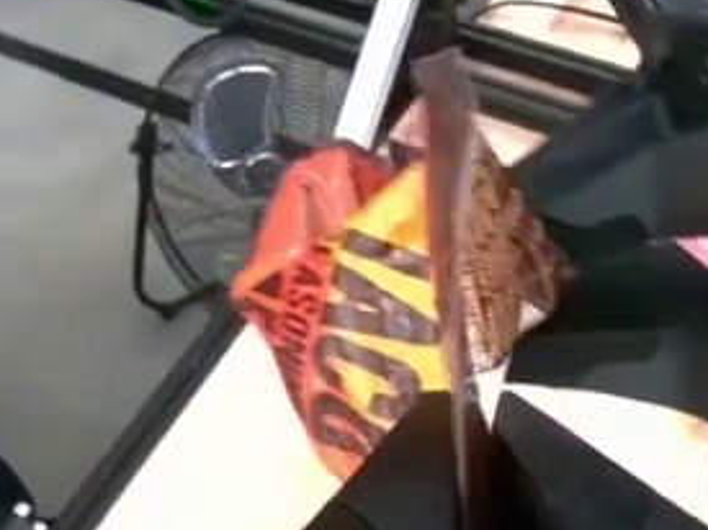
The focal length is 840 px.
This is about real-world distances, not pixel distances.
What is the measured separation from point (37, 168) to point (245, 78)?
76.8 centimetres

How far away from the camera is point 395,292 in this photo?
0.414 ft

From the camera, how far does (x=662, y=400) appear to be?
5.68 inches

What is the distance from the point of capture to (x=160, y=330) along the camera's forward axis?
1.508 m

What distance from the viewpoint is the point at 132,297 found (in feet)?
5.106

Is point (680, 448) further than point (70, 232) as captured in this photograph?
No

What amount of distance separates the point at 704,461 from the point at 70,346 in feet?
4.164

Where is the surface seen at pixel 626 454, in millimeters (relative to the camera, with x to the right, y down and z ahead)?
(142, 98, 424)

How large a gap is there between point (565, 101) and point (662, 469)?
27.6cm

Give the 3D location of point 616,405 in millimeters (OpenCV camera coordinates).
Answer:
(142, 76, 442)

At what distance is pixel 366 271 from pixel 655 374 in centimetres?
5.6

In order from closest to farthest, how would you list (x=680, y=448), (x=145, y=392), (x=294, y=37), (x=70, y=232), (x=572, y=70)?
(x=680, y=448) < (x=572, y=70) < (x=294, y=37) < (x=145, y=392) < (x=70, y=232)

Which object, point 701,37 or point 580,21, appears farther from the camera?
point 580,21

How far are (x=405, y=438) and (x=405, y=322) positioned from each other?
36mm

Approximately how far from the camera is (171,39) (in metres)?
2.062

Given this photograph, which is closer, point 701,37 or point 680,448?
point 701,37

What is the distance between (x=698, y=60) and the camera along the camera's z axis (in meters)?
0.132

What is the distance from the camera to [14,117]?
1.901 metres

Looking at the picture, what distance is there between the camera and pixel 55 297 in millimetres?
1566

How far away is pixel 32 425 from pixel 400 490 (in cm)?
143.8

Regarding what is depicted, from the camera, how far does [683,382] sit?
142 mm

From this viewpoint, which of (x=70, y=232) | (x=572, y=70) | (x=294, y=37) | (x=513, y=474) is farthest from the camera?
(x=70, y=232)

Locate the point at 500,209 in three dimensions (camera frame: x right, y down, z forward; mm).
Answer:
(23, -8, 129)
